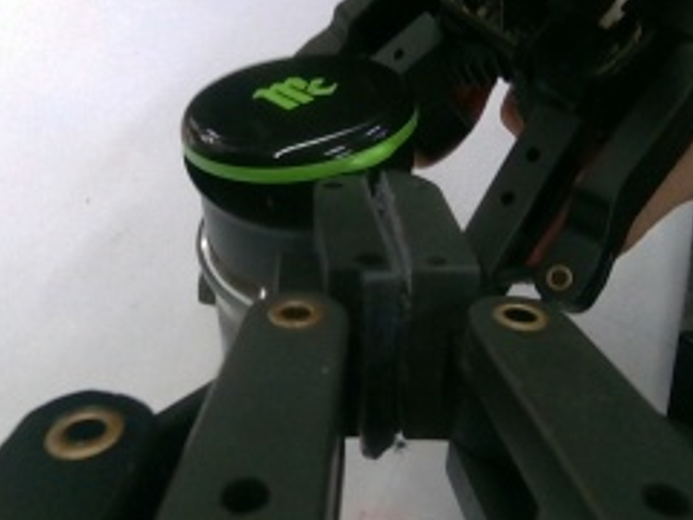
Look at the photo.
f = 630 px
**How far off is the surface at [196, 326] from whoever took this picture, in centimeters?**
~29.8 cm

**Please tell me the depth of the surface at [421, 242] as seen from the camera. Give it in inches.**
~3.4 in

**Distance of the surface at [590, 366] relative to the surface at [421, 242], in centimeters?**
~2.8 cm

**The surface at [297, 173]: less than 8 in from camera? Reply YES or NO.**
YES

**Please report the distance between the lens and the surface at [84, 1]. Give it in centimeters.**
~44.5 cm

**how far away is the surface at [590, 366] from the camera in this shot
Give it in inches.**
~2.6 in

